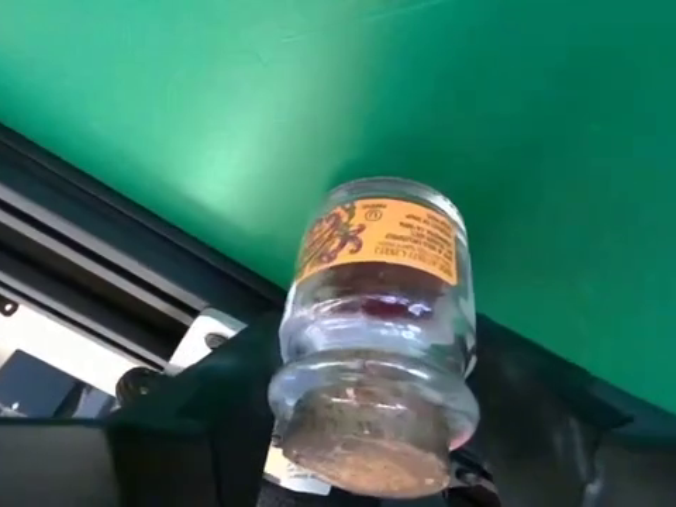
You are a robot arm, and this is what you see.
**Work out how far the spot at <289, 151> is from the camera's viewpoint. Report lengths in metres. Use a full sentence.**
The spot at <289, 151> has a depth from the camera of 0.114 metres.

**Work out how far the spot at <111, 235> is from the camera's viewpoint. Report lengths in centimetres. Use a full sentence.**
The distance between the lens and the spot at <111, 235> is 13.7 centimetres.

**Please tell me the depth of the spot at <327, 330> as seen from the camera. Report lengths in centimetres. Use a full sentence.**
From where the picture was taken, the spot at <327, 330> is about 7.6 centimetres away.

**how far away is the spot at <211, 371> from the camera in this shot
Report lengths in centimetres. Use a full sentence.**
The distance between the lens and the spot at <211, 371> is 7.4 centimetres.

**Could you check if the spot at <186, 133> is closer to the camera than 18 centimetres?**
yes

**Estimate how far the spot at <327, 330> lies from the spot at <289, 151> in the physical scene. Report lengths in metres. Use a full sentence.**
A straight line from the spot at <289, 151> to the spot at <327, 330> would be 0.055 metres long.

